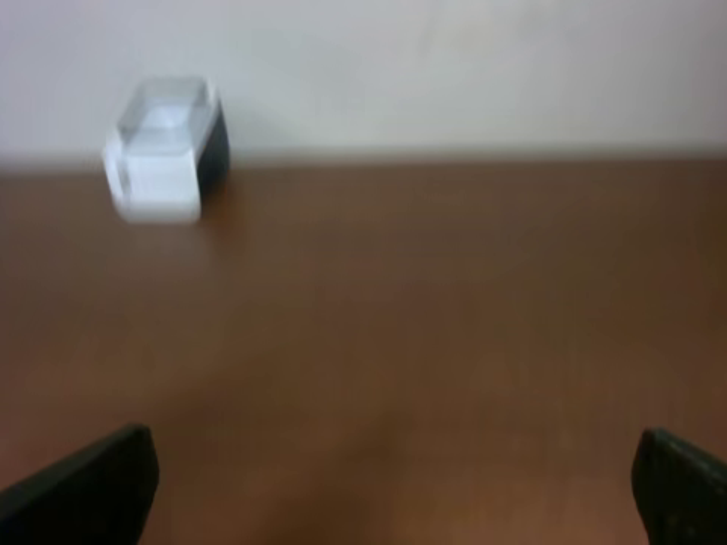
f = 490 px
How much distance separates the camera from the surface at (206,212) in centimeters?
51.5
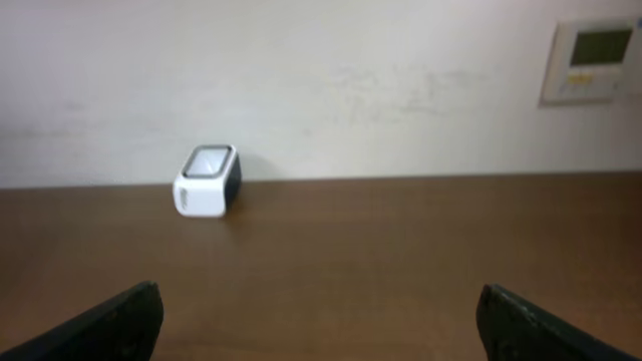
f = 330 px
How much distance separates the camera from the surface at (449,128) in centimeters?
60.5
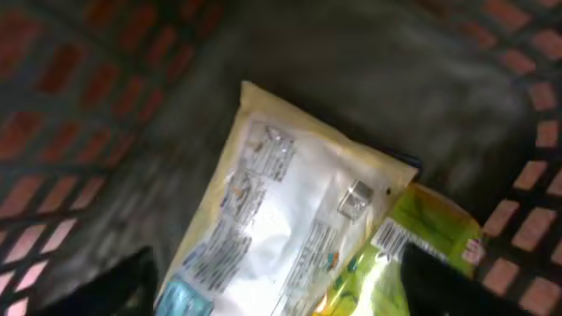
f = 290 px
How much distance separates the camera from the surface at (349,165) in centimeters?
18.3
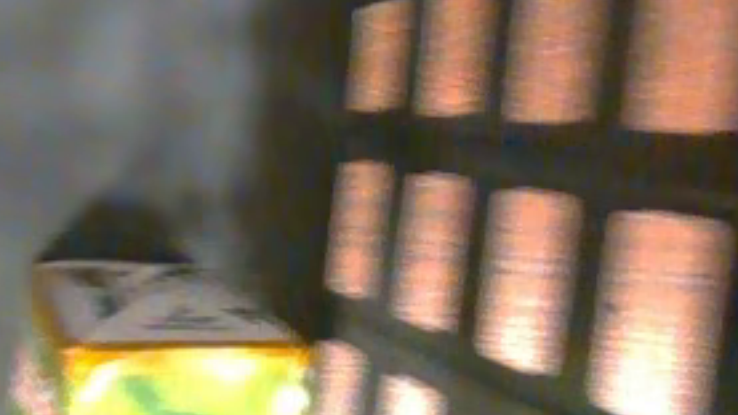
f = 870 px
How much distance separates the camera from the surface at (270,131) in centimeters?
18.2
